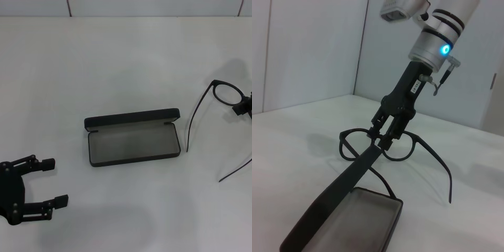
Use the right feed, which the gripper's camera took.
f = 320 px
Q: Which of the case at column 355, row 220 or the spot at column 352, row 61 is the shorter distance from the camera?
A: Depth-wise, of the case at column 355, row 220 and the spot at column 352, row 61, the nearer is the case at column 355, row 220.
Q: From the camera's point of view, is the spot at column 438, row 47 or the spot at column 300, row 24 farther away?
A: Given the spot at column 300, row 24 and the spot at column 438, row 47, the farther one from the lens is the spot at column 300, row 24.
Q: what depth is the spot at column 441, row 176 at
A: The depth of the spot at column 441, row 176 is 53.4 cm.
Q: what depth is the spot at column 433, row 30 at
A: Along the camera's viewing axis, the spot at column 433, row 30 is 46.4 cm out.
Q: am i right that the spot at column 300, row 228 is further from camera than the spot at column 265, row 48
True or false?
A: false
